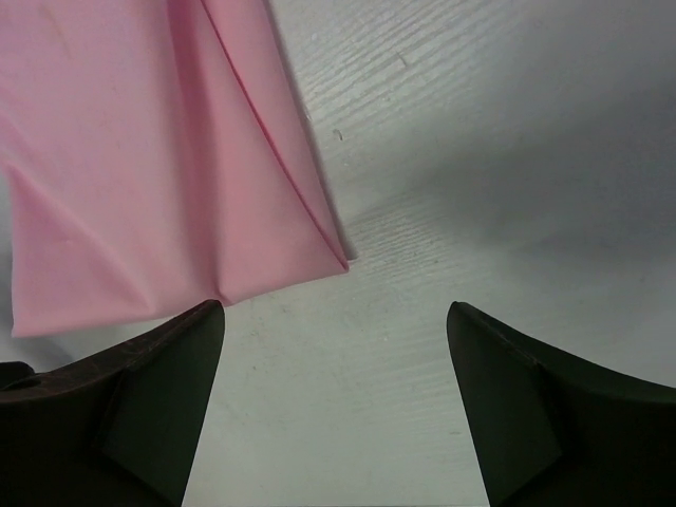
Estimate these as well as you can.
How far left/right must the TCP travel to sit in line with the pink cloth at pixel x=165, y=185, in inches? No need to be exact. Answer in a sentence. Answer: The arm's lateral step to align the jaws with the pink cloth at pixel x=165, y=185 is 3 inches left.
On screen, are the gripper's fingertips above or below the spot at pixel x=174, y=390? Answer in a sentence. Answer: In the frame, the gripper's fingertips are above the spot at pixel x=174, y=390.
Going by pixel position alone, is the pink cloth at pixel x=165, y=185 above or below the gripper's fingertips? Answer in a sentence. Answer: The pink cloth at pixel x=165, y=185 appears above the gripper's fingertips in the photo.
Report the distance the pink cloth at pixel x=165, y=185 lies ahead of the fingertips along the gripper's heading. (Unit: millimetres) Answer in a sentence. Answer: The along-axis distance from the fingertips to the pink cloth at pixel x=165, y=185 works out to 82 millimetres.
